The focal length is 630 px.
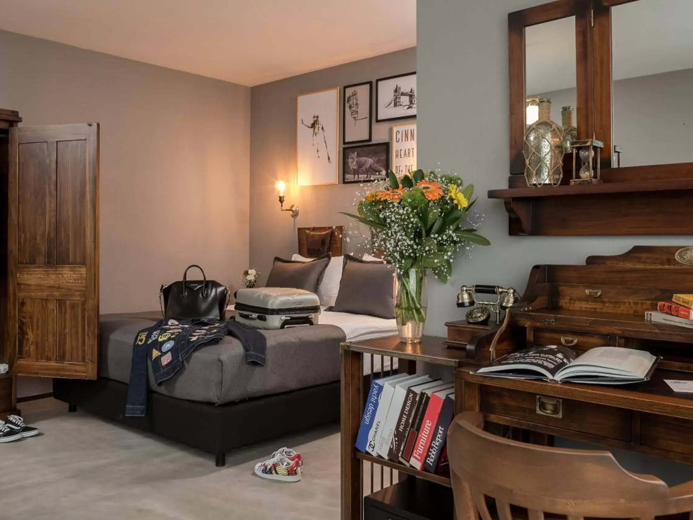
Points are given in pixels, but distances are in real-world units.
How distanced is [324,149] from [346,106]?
42 cm

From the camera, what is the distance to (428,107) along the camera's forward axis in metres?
2.49

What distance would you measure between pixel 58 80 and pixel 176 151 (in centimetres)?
116

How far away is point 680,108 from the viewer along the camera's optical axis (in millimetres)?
1891

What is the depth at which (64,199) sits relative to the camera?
390 centimetres

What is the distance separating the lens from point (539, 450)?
1036 millimetres

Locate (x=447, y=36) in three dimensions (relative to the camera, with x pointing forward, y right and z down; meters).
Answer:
(2.43, 0.38, -0.85)

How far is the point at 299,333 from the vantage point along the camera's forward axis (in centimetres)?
366

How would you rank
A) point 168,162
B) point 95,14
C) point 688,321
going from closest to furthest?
point 688,321 → point 95,14 → point 168,162

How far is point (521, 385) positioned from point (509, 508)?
60 cm

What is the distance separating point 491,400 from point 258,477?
5.63 ft

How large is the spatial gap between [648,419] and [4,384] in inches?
150

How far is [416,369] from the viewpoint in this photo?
250cm

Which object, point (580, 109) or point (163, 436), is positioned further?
point (163, 436)

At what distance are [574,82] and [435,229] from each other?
65cm

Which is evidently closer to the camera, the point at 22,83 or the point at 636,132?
the point at 636,132

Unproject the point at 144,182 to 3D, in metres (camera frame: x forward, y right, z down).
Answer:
(5.39, -1.75, -0.67)

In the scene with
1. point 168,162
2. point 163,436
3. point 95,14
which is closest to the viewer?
point 163,436

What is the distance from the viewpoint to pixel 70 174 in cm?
389

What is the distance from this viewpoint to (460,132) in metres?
2.40

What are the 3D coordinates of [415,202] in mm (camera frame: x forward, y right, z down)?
(2173, 235, -196)

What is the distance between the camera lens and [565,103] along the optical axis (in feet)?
6.85

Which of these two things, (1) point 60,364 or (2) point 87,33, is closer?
(1) point 60,364
